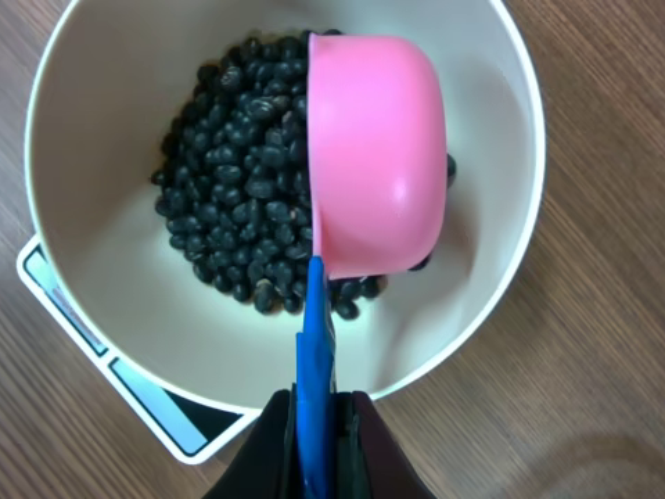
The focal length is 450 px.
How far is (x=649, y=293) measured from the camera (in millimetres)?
235

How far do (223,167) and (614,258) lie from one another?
0.665ft

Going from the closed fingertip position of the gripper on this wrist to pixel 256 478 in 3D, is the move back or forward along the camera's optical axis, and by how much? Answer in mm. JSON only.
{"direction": "back", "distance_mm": 35}

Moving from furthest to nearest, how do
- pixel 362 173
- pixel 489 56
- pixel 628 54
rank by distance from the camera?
pixel 628 54 → pixel 489 56 → pixel 362 173

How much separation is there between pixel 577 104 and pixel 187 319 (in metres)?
0.219

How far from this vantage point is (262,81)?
0.187 metres

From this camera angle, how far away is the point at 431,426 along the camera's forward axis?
0.806ft

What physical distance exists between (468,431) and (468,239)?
129mm

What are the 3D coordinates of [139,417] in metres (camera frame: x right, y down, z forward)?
(-0.112, 0.097, 0.257)

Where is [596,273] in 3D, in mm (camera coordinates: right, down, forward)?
(138, 13, 237)

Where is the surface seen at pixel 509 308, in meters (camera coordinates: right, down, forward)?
(0.094, 0.031, 0.240)

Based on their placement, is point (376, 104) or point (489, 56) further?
point (489, 56)

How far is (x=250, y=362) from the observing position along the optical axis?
0.173 m

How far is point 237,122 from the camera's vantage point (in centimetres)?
19.0

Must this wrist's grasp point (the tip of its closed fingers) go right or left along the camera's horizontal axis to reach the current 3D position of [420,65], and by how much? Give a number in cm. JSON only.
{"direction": "right", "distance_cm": 2.7}

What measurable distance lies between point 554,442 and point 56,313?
0.914ft

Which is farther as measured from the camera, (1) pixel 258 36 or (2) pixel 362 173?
(1) pixel 258 36

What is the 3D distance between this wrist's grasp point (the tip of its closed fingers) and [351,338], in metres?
0.091

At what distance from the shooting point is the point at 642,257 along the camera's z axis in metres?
0.235

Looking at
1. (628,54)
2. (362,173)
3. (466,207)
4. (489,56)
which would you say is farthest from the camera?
(628,54)

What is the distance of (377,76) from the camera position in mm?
123

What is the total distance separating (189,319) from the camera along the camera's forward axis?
0.604ft

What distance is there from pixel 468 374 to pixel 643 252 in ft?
0.362

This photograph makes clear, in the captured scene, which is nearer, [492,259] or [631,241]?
[492,259]

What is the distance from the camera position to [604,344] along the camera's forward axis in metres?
0.238

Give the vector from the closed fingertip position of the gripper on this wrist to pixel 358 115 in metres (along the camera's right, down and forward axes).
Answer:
(0.009, -0.071, 0.026)

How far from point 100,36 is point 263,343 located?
5.14 inches
